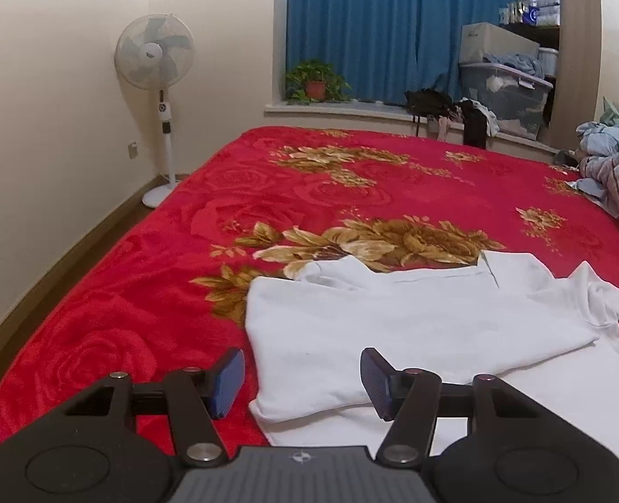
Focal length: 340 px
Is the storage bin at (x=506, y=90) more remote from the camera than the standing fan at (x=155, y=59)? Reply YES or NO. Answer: YES
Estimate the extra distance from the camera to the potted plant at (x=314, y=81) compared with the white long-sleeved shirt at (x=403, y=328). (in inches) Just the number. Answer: 66.6
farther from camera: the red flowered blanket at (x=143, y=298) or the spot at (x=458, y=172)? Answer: spot at (x=458, y=172)
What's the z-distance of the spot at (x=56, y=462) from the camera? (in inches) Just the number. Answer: 1.6
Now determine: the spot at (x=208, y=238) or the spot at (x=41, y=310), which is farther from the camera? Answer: spot at (x=41, y=310)
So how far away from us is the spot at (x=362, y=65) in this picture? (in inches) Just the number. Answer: 86.8
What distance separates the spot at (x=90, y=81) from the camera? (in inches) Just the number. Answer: 47.3
